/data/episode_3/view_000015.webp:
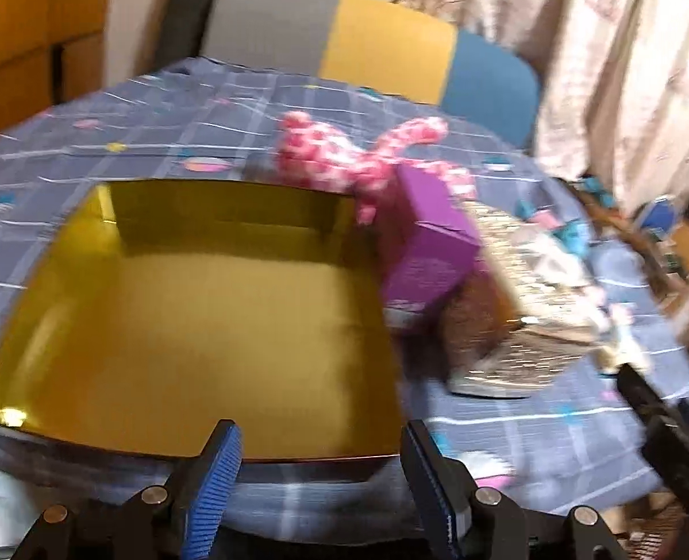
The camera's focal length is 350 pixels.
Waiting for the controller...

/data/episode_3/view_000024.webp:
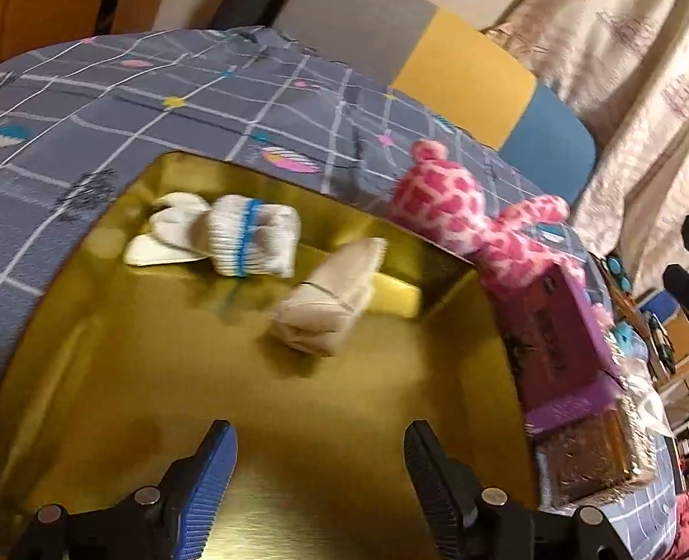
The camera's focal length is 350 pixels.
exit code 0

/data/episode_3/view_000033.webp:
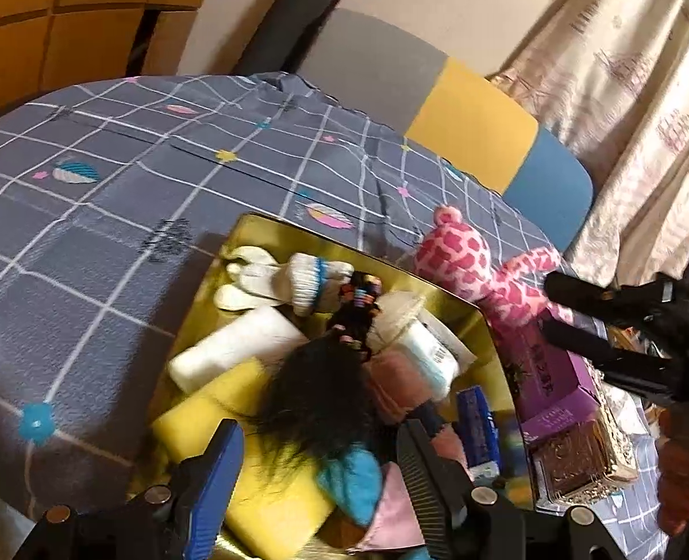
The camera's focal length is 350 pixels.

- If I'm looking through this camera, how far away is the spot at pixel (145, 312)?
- From the lens, the spot at pixel (145, 312) is about 236 millimeters away.
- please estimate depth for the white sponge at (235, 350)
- Seen from the camera, the white sponge at (235, 350) lies at a depth of 225 millimeters.
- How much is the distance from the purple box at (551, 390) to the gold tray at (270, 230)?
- Going straight from the purple box at (551, 390) to the gold tray at (270, 230) covers 290 millimeters.
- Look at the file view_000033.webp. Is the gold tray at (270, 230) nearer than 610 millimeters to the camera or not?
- yes
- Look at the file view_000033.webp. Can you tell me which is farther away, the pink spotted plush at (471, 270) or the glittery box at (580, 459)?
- Of the two, the pink spotted plush at (471, 270) and the glittery box at (580, 459), the farther is the pink spotted plush.
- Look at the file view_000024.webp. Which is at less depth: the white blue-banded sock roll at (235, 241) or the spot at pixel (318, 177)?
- Of the white blue-banded sock roll at (235, 241) and the spot at pixel (318, 177), the camera is closer to the white blue-banded sock roll at (235, 241).
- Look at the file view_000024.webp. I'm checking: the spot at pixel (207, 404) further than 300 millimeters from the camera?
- no
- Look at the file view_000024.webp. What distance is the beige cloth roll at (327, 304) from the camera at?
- The z-distance from the camera to the beige cloth roll at (327, 304) is 224 millimeters.
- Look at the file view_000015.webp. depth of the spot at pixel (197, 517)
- The camera is separated from the spot at pixel (197, 517) by 63 millimeters.
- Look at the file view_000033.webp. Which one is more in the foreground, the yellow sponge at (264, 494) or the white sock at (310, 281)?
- Of the yellow sponge at (264, 494) and the white sock at (310, 281), the lower depth value goes to the yellow sponge.
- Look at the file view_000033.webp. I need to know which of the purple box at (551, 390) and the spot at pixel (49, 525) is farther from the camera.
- Between the spot at pixel (49, 525) and the purple box at (551, 390), the one that lies farther from the camera is the purple box at (551, 390).
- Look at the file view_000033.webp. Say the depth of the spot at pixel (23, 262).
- The spot at pixel (23, 262) appears at a camera distance of 201 millimeters.
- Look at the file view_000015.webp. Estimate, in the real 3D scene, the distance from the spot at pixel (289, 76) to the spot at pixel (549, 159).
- The actual distance between the spot at pixel (289, 76) and the spot at pixel (549, 159) is close to 953 millimeters.
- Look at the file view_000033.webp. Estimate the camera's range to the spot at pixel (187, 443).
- Relative to the camera, the spot at pixel (187, 443) sits at a depth of 137 millimeters.
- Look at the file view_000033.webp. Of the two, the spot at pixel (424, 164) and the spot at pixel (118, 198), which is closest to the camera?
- Comparing how far the spot at pixel (424, 164) and the spot at pixel (118, 198) are from the camera, the nearer is the spot at pixel (118, 198).
